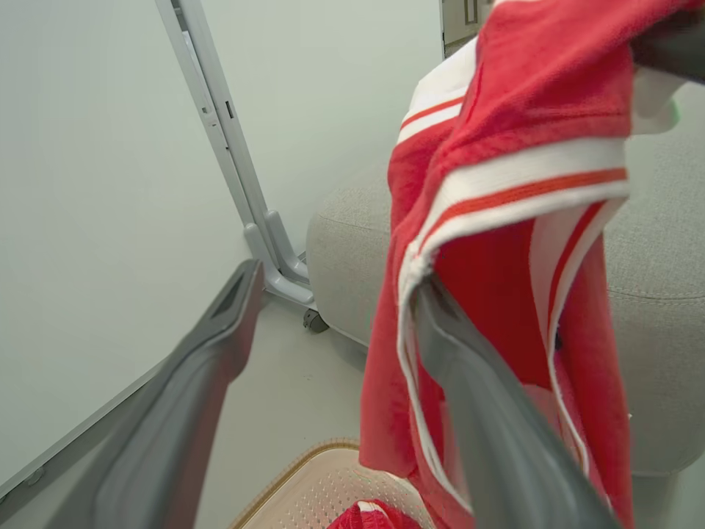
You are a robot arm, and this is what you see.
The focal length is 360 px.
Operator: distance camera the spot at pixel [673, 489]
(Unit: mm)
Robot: 473 mm
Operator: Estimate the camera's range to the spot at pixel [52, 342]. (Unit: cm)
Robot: 56 cm
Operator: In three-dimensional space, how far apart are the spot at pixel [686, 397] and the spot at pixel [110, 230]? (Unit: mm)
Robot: 785 mm
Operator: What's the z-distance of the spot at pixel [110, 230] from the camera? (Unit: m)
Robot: 0.59 m
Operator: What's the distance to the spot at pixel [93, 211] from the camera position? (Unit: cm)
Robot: 56 cm
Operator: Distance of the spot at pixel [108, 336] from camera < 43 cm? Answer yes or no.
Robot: no
